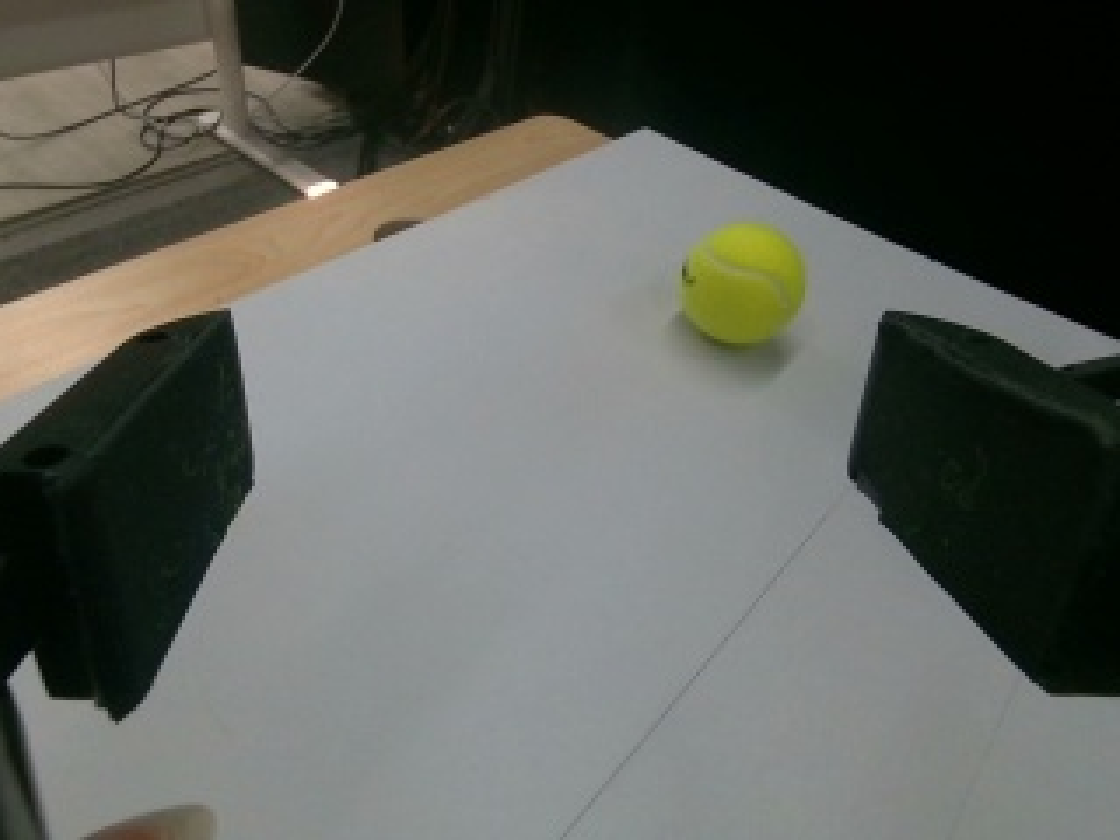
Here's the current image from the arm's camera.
Q: how wide would u say the tennis ball is
[a] 2.4 inches
[b] 1.4 inches
A: a
Q: What's the z-distance of the tennis ball from the camera?
[a] 8.8 inches
[b] 15.3 inches
A: b
